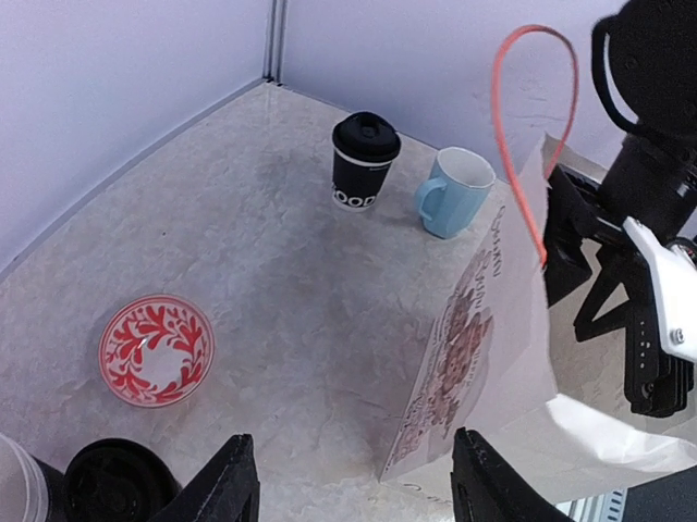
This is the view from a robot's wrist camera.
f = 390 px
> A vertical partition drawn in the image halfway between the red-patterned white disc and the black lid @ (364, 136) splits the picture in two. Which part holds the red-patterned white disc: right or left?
left
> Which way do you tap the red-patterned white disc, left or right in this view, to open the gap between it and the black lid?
left
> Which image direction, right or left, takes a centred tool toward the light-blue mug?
right
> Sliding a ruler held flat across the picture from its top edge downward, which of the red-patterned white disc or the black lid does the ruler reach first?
the black lid
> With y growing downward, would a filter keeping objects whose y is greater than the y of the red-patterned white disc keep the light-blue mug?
no
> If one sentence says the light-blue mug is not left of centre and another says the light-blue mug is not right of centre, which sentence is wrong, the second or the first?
the second
